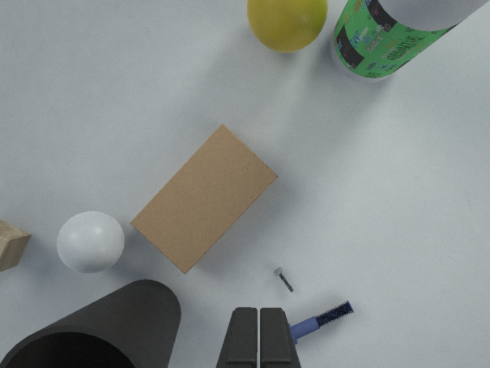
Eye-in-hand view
Question: Must the end effector translate rightward to align with the cup?
A: No B: Yes
Answer: A: No

Question: Figure out the distance from the fingertips to the ball at (287, 22).
A: 18 centimetres B: 10 centimetres
Answer: A: 18 centimetres

Question: How far off is the bolt at (283, 278) from the hand's fingertips?
A: 23 centimetres B: 12 centimetres
Answer: B: 12 centimetres

Question: Determine if the end effector, advanced 20 centimetres along its pointing direction, would still be short of the box at (204, 198).
A: No B: Yes
Answer: A: No

Question: Where do I need to move, side to side and up and down, to be pointing at the box at (204, 198)?
A: 4 centimetres left, then 5 centimetres up B: 4 centimetres left, then 5 centimetres down C: 4 centimetres right, then 5 centimetres down D: 4 centimetres right, then 5 centimetres up
Answer: A: 4 centimetres left, then 5 centimetres up

Question: If I wanted my jaws lined up with the bolt at (319, 321), how far would I slide sideways?
A: 4 centimetres left B: 4 centimetres right
Answer: B: 4 centimetres right

